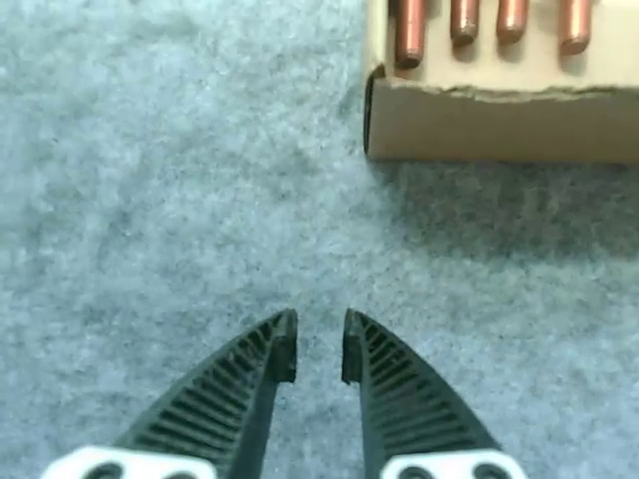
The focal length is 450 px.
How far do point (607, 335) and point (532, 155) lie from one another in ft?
0.199

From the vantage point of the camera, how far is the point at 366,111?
0.402 ft

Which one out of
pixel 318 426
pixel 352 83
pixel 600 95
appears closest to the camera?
pixel 600 95

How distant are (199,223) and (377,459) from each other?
0.100 metres

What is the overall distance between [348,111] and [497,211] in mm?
61

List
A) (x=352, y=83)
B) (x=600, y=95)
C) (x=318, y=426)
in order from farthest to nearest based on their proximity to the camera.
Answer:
(x=352, y=83)
(x=318, y=426)
(x=600, y=95)

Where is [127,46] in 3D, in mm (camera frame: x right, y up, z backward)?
(-76, 72, -168)

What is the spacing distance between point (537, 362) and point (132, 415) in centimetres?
12.6

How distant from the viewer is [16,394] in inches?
5.58

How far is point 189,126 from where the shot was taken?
0.159 meters

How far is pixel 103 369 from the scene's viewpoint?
0.142 metres

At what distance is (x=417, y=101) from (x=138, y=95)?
106mm

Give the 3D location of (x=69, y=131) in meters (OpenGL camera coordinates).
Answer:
(-0.093, 0.039, -0.161)

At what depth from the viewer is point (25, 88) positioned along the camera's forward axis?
16.6 centimetres

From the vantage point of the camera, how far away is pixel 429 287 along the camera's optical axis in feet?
0.473

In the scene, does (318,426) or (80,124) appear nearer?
(318,426)

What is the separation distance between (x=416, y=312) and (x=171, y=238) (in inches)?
3.32

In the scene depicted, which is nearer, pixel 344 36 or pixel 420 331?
pixel 420 331

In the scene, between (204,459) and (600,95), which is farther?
(600,95)

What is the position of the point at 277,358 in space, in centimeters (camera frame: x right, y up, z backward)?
(-1.3, -2.9, -11.1)

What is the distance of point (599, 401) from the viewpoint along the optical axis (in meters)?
0.136

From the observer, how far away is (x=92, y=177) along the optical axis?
157 millimetres

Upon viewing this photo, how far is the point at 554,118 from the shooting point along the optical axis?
0.381ft
